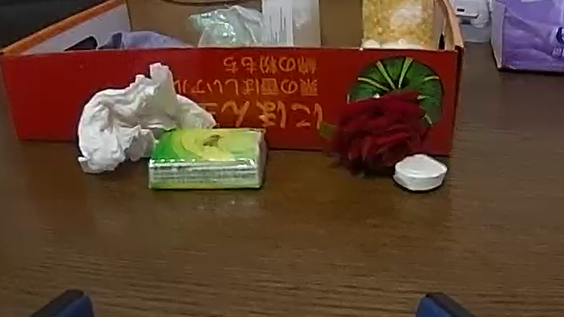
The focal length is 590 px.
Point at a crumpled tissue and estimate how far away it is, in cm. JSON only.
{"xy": [129, 125], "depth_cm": 36.4}
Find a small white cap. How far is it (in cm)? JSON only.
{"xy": [420, 173], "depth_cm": 32.0}
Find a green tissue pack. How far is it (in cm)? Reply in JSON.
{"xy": [209, 159], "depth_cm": 33.7}
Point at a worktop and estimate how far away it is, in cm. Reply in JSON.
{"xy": [256, 240], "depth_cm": 29.4}
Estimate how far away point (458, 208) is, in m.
0.308
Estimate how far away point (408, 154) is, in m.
0.338
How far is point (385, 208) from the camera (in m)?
0.313
